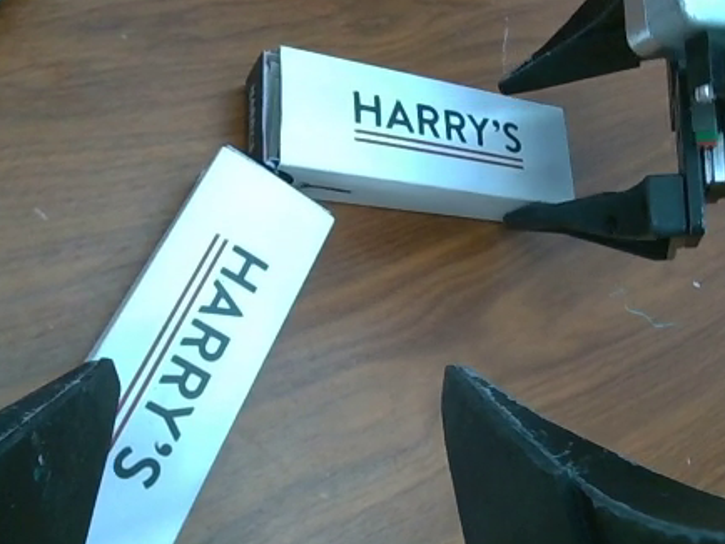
what depth is the point at 99,157 at
In meters, please.
0.269m

what depth is the point at 365,292 at
In meters, please.
0.315m

what depth is the point at 375,478 at
In meters, please.
0.298m

